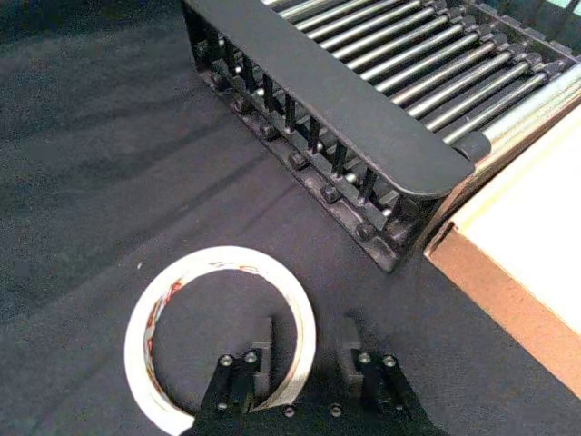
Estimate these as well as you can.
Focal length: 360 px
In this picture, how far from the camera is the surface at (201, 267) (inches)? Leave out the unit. 7.8
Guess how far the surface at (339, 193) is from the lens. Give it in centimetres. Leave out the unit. 21.2
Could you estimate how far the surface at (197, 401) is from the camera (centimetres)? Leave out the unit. 16.8
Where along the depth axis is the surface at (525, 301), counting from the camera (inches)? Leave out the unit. 6.4
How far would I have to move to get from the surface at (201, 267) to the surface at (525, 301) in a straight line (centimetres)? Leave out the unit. 16.2
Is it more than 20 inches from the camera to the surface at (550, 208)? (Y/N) N
